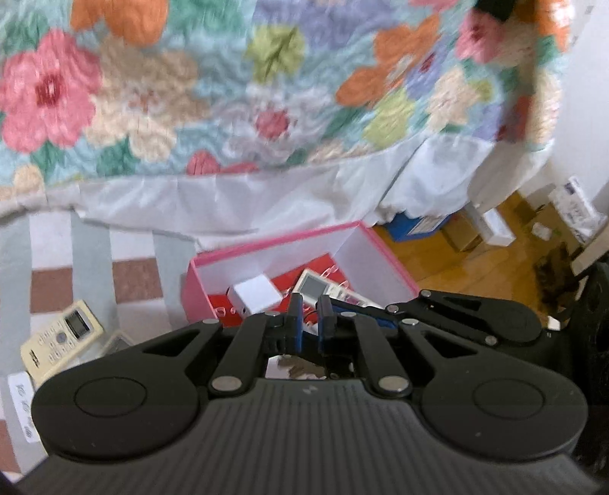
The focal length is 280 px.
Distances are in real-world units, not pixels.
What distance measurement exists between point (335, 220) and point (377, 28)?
0.35 metres

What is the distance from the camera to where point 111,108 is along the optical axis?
25.6cm

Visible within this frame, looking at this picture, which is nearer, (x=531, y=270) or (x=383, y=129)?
(x=383, y=129)

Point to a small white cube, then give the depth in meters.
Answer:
(256, 293), 0.363 meters

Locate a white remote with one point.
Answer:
(324,289)

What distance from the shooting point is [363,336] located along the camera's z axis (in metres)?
0.08

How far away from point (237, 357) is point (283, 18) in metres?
0.29

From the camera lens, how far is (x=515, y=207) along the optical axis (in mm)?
1488

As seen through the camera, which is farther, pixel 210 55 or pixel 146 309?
pixel 146 309

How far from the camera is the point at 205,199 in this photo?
37.9 cm

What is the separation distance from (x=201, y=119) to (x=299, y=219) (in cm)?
25.3

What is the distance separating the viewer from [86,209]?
30.2cm

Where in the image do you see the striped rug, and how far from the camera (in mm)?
(91, 244), 320 mm

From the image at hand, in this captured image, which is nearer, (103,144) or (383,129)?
(103,144)

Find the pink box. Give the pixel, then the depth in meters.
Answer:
(289,240), 0.366 meters

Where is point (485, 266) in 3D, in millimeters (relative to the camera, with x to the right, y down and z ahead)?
(588, 103, 810)

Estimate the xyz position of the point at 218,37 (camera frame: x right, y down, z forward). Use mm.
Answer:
(-88, -194, 221)

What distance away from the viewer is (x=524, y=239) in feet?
4.12

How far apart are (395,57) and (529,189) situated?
1.87 metres

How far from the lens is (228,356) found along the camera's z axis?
0.241 ft

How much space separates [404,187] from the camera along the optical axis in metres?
0.58
